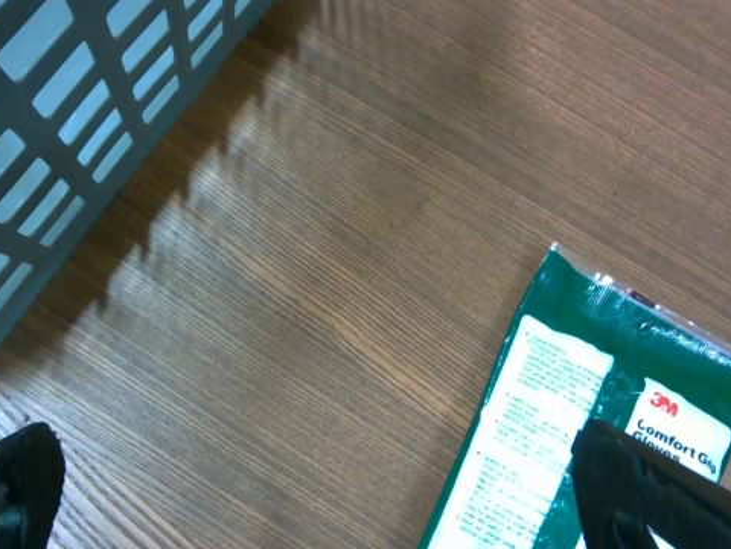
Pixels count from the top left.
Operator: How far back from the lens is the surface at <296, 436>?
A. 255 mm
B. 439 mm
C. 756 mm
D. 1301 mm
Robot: A
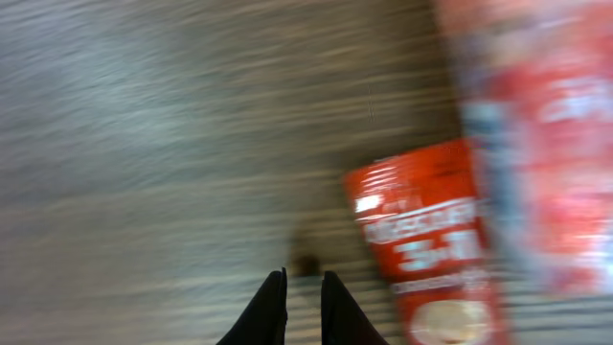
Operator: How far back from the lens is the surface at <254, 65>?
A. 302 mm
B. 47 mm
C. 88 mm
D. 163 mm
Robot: C
